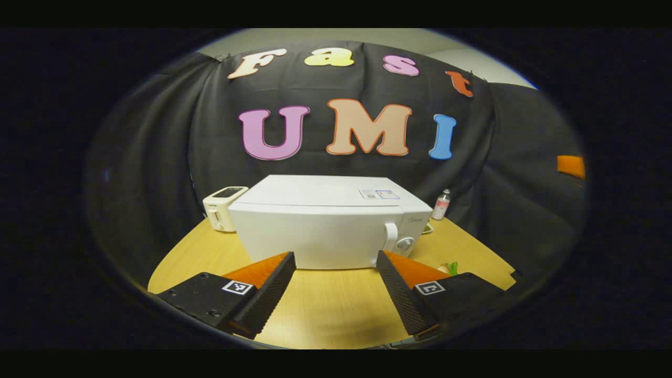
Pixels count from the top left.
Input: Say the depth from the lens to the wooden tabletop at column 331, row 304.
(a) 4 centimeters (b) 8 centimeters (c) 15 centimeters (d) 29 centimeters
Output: (d) 29 centimeters
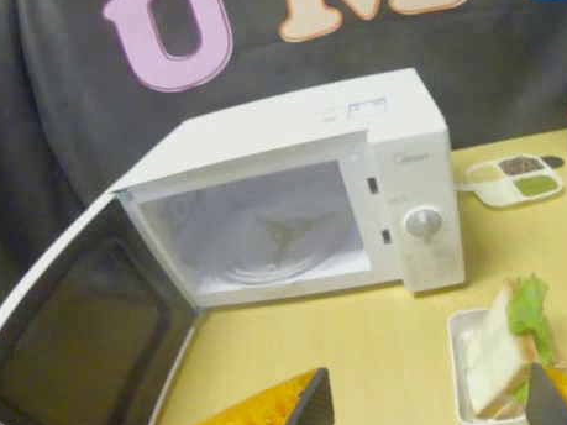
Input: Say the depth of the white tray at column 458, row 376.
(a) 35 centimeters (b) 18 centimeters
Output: (a) 35 centimeters
